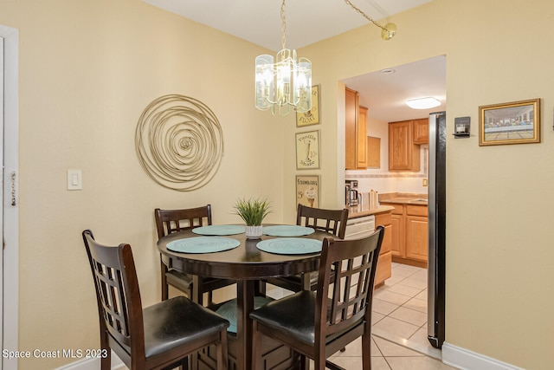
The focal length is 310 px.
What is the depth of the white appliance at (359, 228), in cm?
310.1
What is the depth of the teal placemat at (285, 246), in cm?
167.2
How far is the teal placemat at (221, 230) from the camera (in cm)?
211.5
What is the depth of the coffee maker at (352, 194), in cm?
405.1
